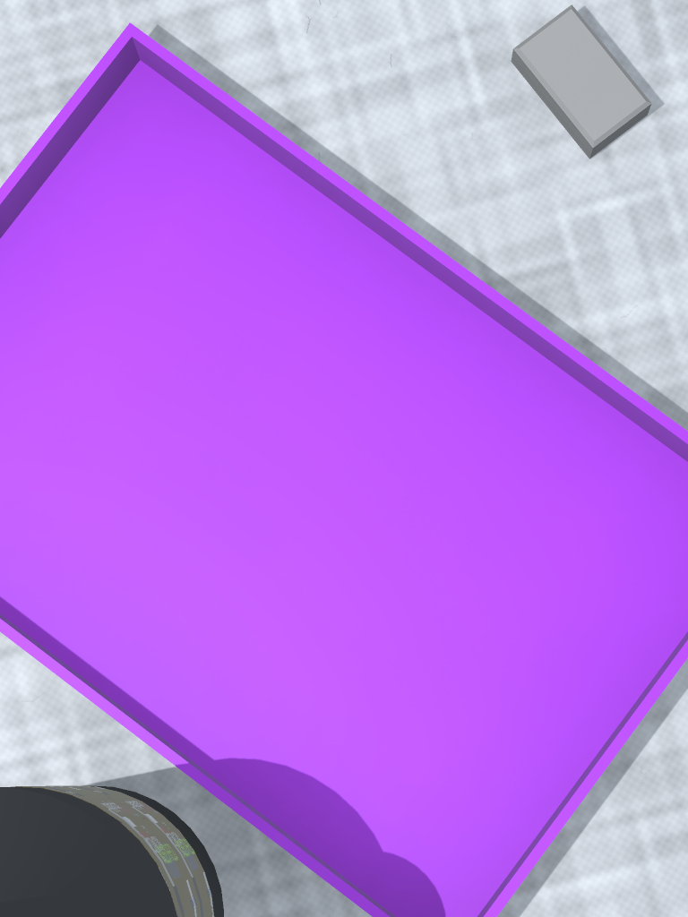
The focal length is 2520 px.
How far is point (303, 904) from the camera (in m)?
0.73
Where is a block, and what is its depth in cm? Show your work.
Position in the image: (580, 81)
Endpoints: (539, 30), (622, 133)
Apparent size = √((622 - 539)² + (133 - 30)²) = 132 px
Real size ≈ 3.9 cm
Depth = focal length × real size / apparent size = 2520 × 3.9 / 132 = 74.5 cm
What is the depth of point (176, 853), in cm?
64.4
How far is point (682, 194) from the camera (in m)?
0.76
